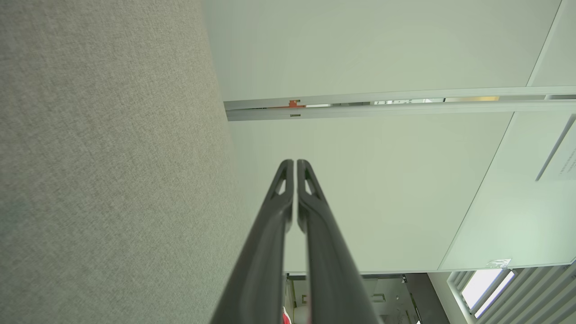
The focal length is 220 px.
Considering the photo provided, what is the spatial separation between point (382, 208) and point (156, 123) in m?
0.93

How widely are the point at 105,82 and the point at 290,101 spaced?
1.944ft

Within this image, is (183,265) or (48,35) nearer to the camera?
(48,35)

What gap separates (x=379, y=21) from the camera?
587 millimetres

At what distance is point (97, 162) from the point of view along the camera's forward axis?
0.15 meters

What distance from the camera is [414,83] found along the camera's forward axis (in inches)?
26.17

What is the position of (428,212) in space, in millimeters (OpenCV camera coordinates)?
(605, 247, 925)

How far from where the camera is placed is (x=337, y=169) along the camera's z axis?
0.84m

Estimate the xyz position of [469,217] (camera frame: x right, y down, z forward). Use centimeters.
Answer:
(79.7, 27.4, 93.1)

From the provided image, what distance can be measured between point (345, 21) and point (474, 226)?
1.03 metres

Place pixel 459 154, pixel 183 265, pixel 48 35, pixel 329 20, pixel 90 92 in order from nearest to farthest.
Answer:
pixel 48 35 → pixel 90 92 → pixel 183 265 → pixel 329 20 → pixel 459 154

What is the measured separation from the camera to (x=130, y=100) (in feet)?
0.59

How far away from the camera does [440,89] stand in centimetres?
66.8

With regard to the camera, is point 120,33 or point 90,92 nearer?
point 90,92

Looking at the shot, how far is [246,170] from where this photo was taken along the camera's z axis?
862 millimetres

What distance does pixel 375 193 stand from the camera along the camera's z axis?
887 mm

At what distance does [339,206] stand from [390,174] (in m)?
0.24

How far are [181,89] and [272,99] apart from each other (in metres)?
0.48

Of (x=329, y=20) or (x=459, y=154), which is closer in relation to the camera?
(x=329, y=20)

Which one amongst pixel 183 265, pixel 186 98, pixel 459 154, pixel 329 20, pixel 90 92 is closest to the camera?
pixel 90 92

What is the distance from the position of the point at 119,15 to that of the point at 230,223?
12.88 inches

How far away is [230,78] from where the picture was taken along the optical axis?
689 mm

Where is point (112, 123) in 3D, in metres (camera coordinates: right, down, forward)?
(-0.134, -0.025, 0.164)
